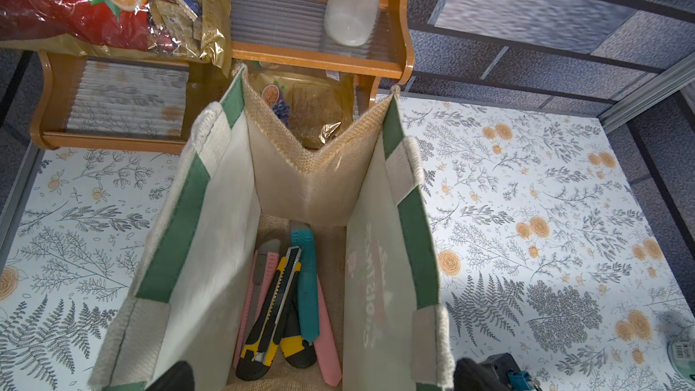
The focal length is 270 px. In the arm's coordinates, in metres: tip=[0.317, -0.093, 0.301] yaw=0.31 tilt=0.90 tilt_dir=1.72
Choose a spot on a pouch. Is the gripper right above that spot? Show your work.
Pouch: at (385, 247)
Going straight down, the gripper lands at: (278, 352)
Error right in the image: about 0.078 m
Error up in the image: about 0.081 m
Image right, in the arm's axes = (cos(yaw), sin(yaw)) = (cos(0.31), sin(0.31)) = (0.952, 0.305)
Image up, in the arm's axes = (-sin(yaw), cos(yaw)) = (-0.305, 0.952)
Move = error right * image right + error up * image up = 0.078 * (0.952, 0.305) + 0.081 * (-0.305, 0.952) = (0.050, 0.101) m
Goal = tip + move = (0.317, -0.093) + (0.050, 0.101) = (0.367, 0.008) m
Distance to move = sqrt(0.050^2 + 0.101^2) = 0.113 m
Lined up (within 0.02 m)? 0.113 >= 0.02, so no
